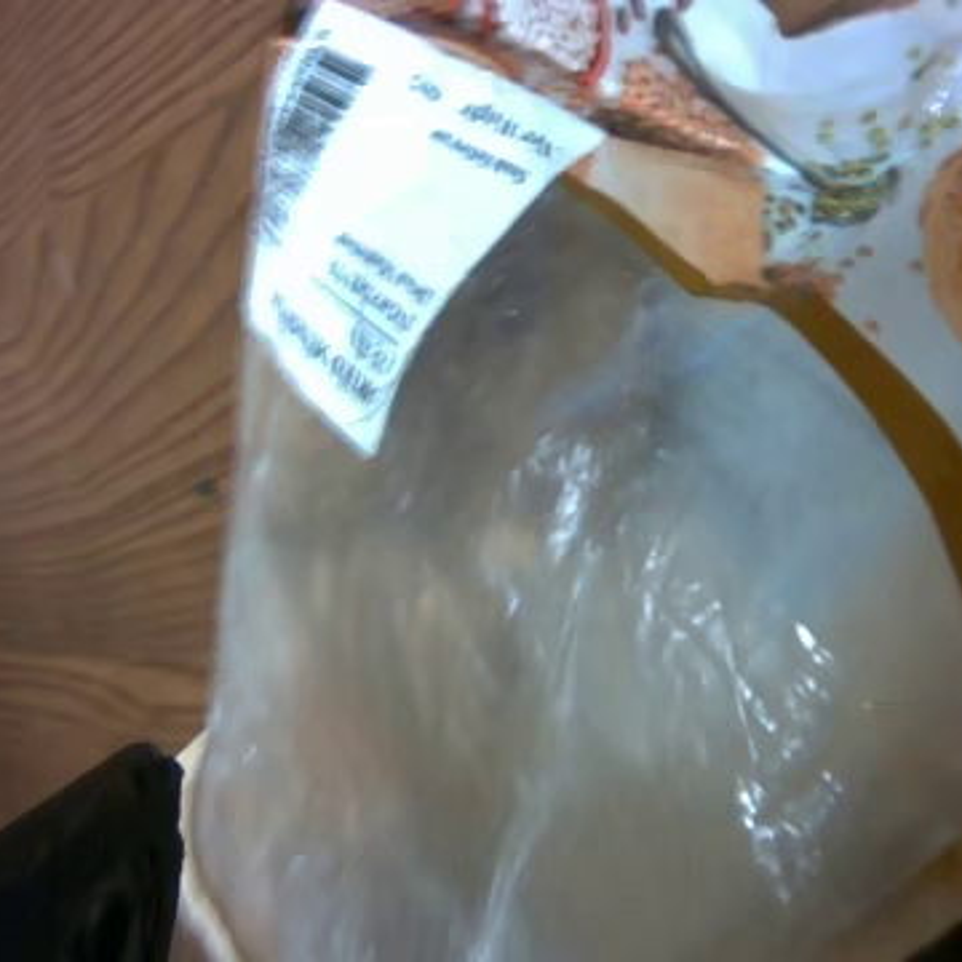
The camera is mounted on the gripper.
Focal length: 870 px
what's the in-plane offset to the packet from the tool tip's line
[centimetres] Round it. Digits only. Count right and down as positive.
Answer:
4, -1
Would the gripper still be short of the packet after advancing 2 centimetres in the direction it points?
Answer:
Yes.
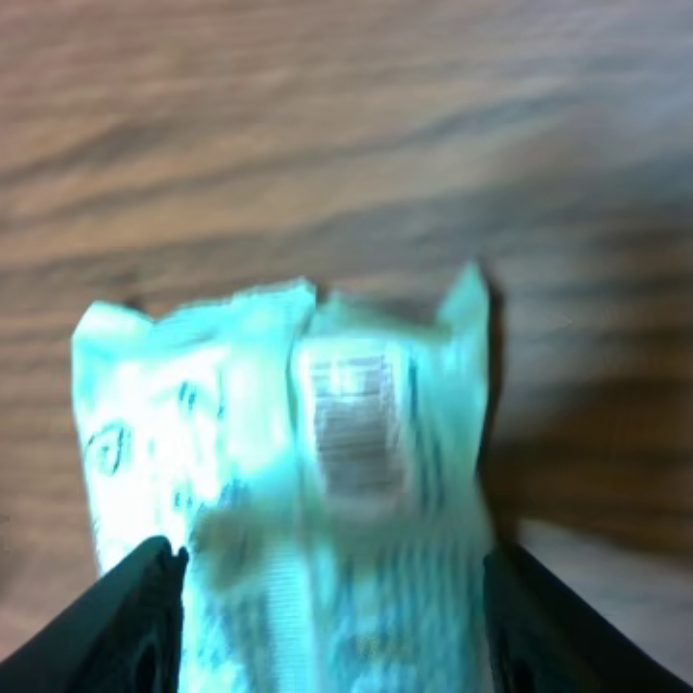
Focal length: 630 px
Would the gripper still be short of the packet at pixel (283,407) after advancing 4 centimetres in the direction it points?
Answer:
No.
